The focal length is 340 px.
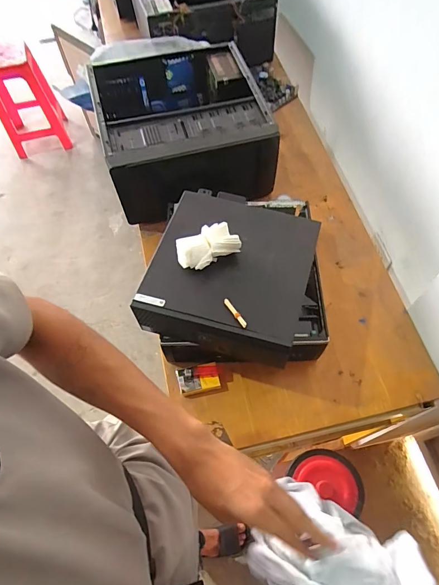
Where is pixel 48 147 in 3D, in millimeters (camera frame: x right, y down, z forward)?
(-1068, -866, 2443)

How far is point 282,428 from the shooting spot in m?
0.658

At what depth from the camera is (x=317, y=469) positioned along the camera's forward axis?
39.40 inches

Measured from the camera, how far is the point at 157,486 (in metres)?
0.423

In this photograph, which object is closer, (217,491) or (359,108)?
(217,491)

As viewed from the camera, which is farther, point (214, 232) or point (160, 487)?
point (214, 232)

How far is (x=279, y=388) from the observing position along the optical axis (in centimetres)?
71.0

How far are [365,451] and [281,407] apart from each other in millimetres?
934

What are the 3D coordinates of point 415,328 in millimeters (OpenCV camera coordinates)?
(467, 95, 782)

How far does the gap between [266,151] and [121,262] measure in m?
1.155

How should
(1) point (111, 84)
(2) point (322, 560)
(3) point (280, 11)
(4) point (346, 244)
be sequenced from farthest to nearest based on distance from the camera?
1. (3) point (280, 11)
2. (1) point (111, 84)
3. (4) point (346, 244)
4. (2) point (322, 560)

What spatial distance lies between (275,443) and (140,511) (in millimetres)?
345

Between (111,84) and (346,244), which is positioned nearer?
(346,244)

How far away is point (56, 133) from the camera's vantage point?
2.385 meters

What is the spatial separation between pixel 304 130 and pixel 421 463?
1.316 meters

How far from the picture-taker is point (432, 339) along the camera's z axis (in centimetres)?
73.0

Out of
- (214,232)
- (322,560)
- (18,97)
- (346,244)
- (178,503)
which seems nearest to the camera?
(322,560)

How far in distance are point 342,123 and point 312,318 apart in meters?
1.040

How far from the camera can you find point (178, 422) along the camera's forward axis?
1.135ft

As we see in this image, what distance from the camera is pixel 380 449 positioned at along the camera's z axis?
4.330 ft

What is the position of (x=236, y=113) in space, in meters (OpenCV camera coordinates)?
(0.050, -0.429, 0.961)

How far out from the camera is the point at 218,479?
307 mm

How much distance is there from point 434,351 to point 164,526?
0.664m
